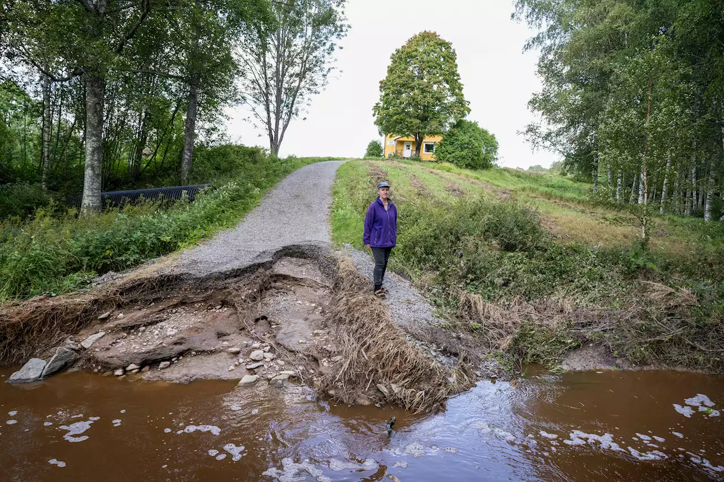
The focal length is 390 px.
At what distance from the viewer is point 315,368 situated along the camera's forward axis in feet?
17.1

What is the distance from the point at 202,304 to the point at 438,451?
471 cm

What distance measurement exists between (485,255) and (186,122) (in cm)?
1445

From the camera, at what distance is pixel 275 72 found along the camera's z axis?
27172mm

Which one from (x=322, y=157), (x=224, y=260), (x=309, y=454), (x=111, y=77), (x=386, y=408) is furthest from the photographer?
(x=322, y=157)

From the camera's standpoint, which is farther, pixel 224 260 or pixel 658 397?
pixel 224 260

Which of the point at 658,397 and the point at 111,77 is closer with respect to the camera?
the point at 658,397

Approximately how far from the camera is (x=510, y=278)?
8.51m

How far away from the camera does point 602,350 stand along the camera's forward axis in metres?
6.42

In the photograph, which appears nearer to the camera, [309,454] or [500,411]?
[309,454]

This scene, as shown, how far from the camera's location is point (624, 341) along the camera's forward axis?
6461 millimetres

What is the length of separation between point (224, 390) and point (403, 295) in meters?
3.84

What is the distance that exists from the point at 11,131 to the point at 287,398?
62.8ft

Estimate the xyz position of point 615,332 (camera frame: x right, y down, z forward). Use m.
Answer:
(4.37, 1.58, 6.66)

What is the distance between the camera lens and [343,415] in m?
4.32

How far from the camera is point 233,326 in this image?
6258mm

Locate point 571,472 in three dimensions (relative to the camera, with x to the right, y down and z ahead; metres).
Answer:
(1.94, 2.14, 3.58)

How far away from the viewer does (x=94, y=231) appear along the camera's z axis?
8.27 m

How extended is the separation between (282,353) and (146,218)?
6310 millimetres

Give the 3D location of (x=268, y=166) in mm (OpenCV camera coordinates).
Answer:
(-5154, -4105, 21391)

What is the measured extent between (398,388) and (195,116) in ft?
52.8

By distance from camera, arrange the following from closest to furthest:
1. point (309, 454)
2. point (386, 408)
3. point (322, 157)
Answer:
point (309, 454)
point (386, 408)
point (322, 157)

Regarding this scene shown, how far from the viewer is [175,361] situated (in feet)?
17.9
